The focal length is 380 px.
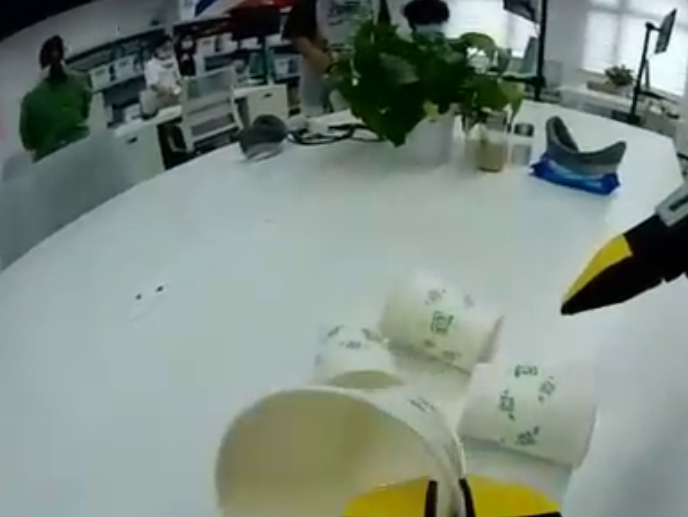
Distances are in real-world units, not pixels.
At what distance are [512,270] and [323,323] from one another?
0.230 m

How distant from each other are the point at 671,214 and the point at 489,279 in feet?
0.913

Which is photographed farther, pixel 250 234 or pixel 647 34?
pixel 647 34

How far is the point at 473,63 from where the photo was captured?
658 mm

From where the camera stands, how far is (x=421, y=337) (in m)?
0.288

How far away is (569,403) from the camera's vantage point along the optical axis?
0.606 feet

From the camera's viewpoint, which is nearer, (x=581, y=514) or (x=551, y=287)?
(x=581, y=514)

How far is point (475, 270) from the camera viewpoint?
421 mm

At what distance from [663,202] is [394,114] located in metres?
0.616

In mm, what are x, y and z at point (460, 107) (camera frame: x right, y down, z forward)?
(221, -315, 706)

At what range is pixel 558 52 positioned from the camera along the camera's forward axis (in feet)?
13.218

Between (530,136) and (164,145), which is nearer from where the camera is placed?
(530,136)

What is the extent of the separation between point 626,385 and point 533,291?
153 mm

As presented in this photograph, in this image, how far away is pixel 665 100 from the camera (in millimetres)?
2100

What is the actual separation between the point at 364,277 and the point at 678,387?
1.168 feet

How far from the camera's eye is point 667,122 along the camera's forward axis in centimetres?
206.3

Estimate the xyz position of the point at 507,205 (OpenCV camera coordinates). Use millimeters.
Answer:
(259, -90, 566)

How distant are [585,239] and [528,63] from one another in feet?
5.941

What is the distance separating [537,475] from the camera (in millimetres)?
204

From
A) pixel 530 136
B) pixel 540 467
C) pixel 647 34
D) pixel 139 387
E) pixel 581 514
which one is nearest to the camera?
pixel 581 514

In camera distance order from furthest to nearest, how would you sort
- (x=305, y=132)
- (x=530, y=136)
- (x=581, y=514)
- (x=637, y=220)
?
(x=305, y=132)
(x=530, y=136)
(x=637, y=220)
(x=581, y=514)

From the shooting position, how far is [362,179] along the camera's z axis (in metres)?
0.706

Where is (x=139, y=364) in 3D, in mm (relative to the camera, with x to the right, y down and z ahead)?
(-226, 101, 351)
